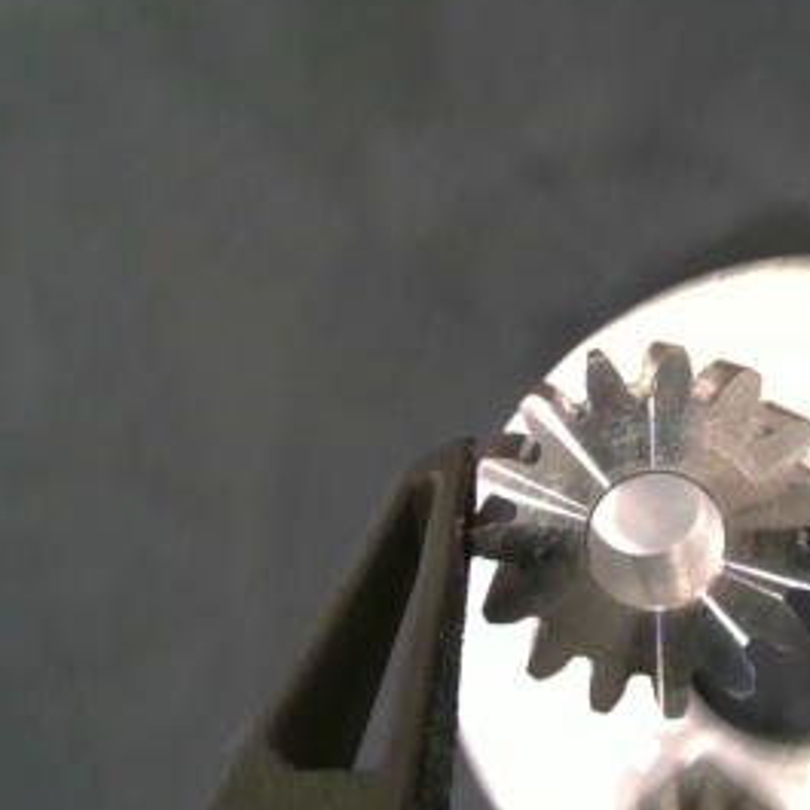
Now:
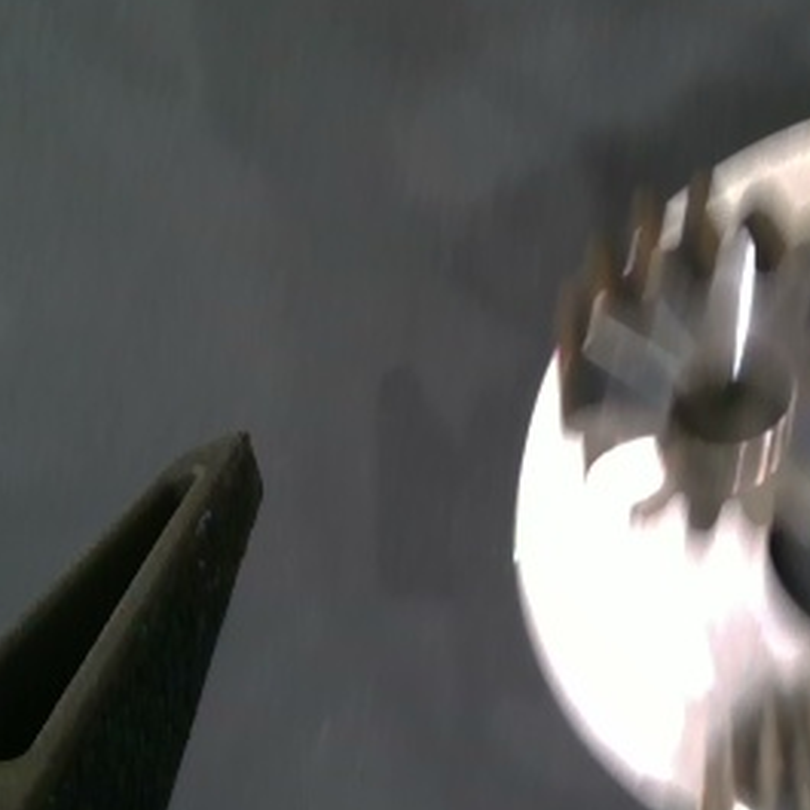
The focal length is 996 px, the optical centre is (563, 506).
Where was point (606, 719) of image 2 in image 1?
[516, 787]
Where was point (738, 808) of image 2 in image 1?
out of view
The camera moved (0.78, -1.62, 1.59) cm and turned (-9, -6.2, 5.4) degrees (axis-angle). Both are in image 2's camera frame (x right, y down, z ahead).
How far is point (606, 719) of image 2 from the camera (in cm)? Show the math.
In image 1: (516, 787)
Lens distortion: small
Without the rotation = (516, 787) rotated by (9, 6.2, -5.4) degrees = (642, 622)
Parallax in y = 622 - 719 = -97 px
Pixels from centre = 622 - 506 = 116 px
Depth = (focal length · move down - pixels from centre · move ahead) / parallax = (996 · (-1.62) - 116 · 1.59) / (-97) = (-1613.52 - 184.44) / (-97) = -1797.96 / (-97) = 18.5 cm
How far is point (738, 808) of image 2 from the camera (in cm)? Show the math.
In image 1: out of view, so can't triangulate
Depth by eye ≈ 17.5 cm
